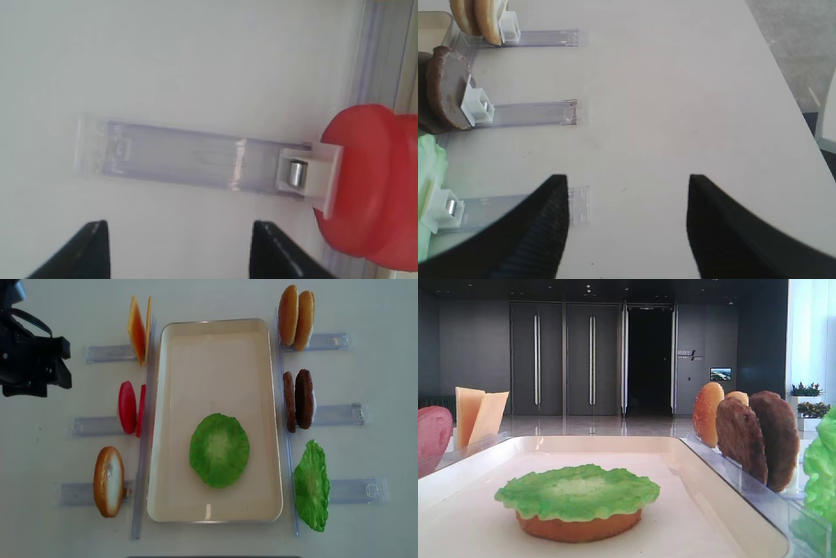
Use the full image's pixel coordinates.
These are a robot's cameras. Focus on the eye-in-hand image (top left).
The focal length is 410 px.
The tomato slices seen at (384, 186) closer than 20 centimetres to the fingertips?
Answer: Yep
